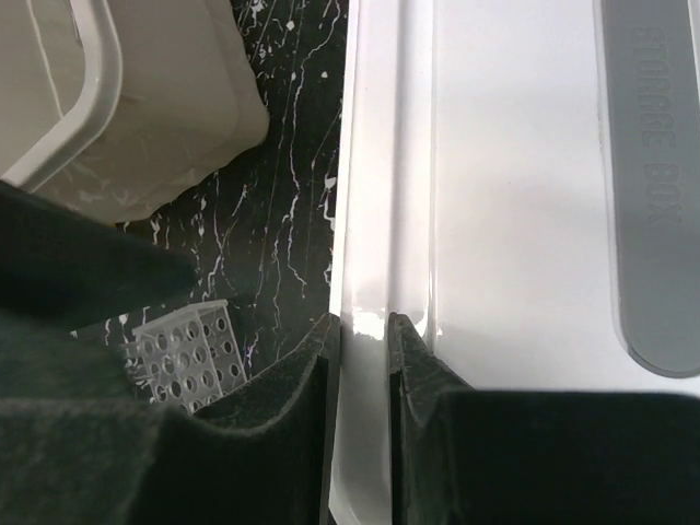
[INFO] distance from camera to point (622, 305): 0.140 m.
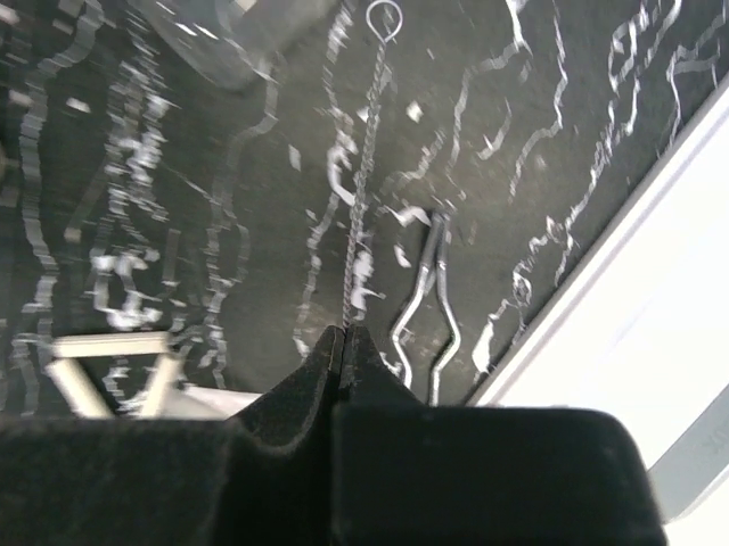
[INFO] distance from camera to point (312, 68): 0.224 m.
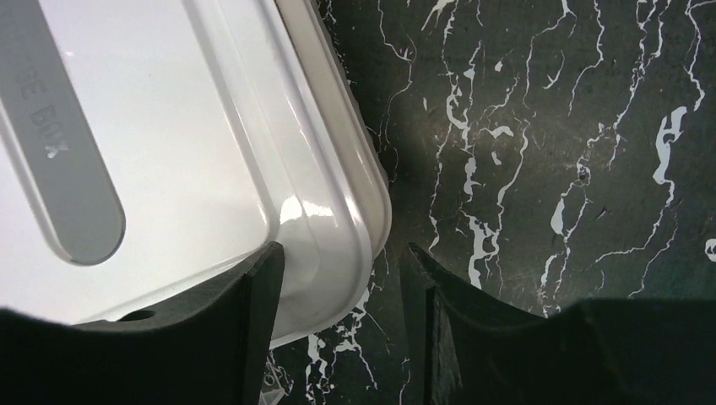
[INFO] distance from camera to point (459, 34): 0.275 m.
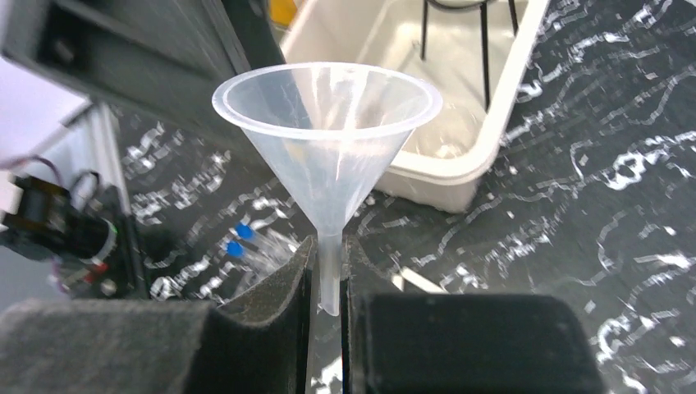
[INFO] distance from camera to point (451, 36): 0.453 m.
